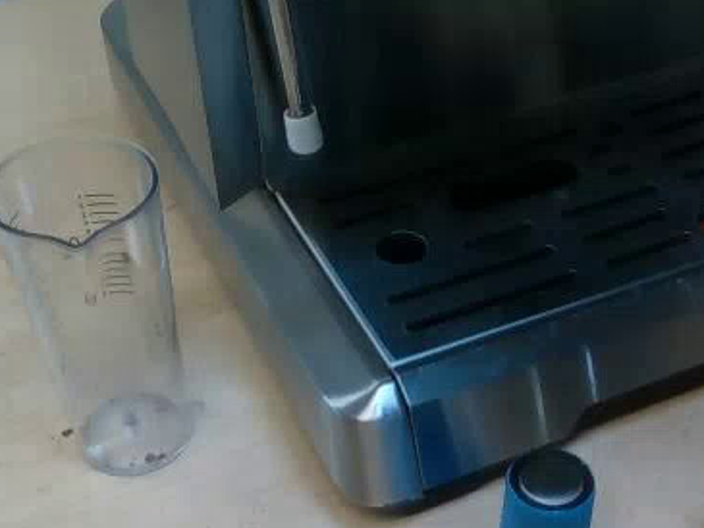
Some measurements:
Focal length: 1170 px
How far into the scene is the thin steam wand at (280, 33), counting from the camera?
around 40.5 centimeters

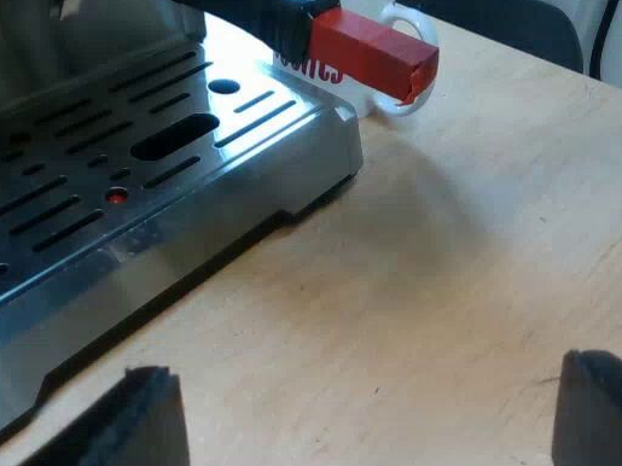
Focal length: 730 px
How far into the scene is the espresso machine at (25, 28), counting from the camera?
around 38.1 centimeters

